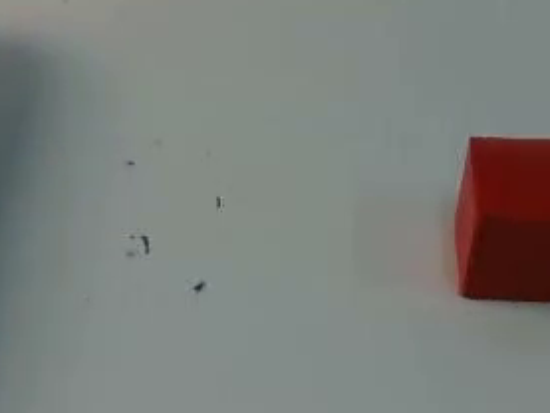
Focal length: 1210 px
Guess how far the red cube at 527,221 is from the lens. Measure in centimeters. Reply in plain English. The red cube at 527,221 appears at a camera distance of 49.3 cm.
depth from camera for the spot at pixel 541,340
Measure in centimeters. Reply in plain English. Along the camera's viewing axis, the spot at pixel 541,340 is 51.4 cm out.
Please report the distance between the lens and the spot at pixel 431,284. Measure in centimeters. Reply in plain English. From the lens, the spot at pixel 431,284 is about 53.7 cm away.
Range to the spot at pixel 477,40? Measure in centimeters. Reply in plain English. The depth of the spot at pixel 477,40 is 67.1 cm.
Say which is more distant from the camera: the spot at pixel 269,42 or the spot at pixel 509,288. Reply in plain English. Checking the spot at pixel 269,42 against the spot at pixel 509,288, the farther from the camera turns out to be the spot at pixel 269,42.
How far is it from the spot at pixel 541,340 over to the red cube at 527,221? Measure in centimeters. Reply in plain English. As the crow flies, the spot at pixel 541,340 to the red cube at 527,221 is 5.6 cm.
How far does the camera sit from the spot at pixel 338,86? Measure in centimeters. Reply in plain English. In camera coordinates, the spot at pixel 338,86 has a depth of 64.1 cm.
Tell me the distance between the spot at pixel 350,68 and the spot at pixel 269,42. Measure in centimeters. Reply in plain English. Taking depth into account, the spot at pixel 350,68 and the spot at pixel 269,42 are 4.9 cm apart.
